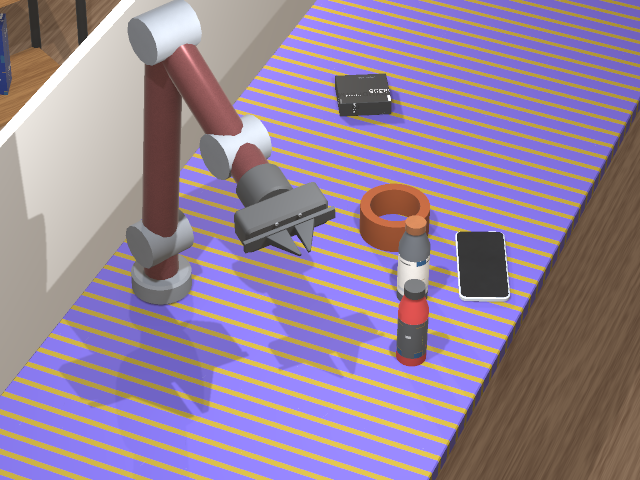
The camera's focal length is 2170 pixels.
Seen from the camera, the phone at column 482, row 266 lies at a depth of 3.24 m.
Of the two, the bottle at column 412, row 324 and pixel column 351, row 109, the one nearest the camera is the bottle at column 412, row 324.
The distance from the camera to pixel column 247, row 404 is 3.02 m.
Measured in 3D, the distance from the bottle at column 412, row 324 to the phone at column 482, row 266 is 0.25 m.
